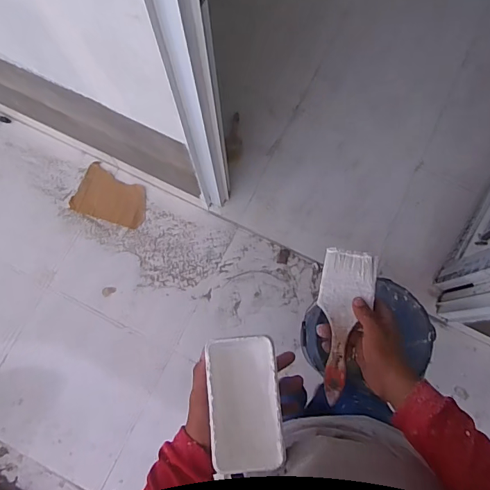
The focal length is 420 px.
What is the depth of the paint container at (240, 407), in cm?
49.1
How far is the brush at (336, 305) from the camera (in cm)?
57.9
